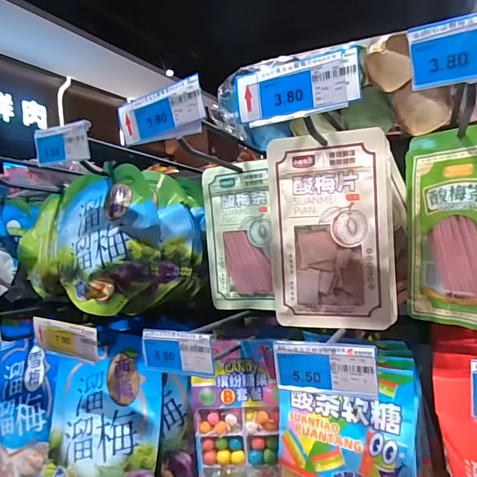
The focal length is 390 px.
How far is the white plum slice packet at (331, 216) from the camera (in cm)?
39.0
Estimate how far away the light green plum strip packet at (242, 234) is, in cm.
52.4
